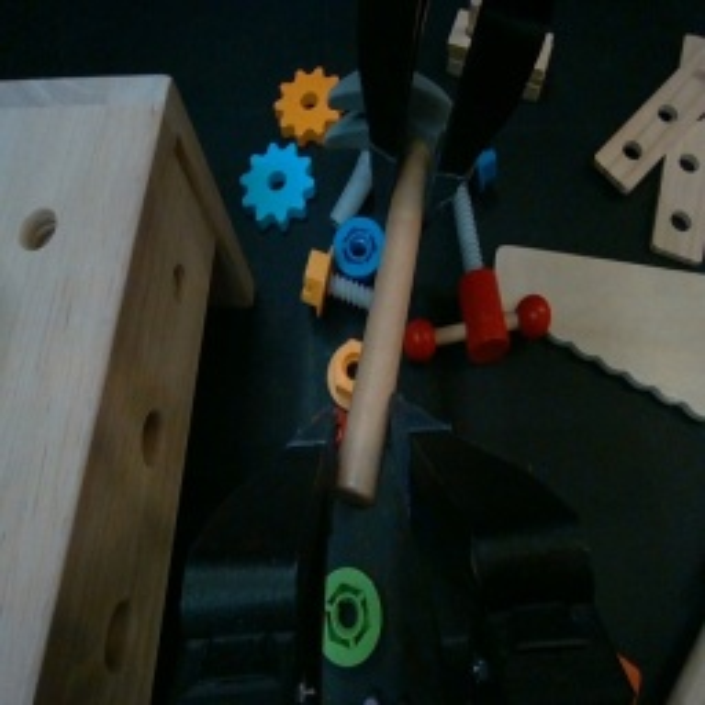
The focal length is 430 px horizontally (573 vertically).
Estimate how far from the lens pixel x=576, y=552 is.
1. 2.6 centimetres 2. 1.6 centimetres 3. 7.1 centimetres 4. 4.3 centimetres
3
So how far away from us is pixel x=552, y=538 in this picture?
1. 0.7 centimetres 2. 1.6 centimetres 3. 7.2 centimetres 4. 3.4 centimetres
3
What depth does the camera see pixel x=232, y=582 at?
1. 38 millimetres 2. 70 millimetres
2
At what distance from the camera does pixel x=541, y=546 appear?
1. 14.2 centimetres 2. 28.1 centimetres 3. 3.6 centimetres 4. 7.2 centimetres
4
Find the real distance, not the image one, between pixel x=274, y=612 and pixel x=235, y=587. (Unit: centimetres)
0.7 centimetres.
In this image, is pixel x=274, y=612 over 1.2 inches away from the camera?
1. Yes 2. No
1
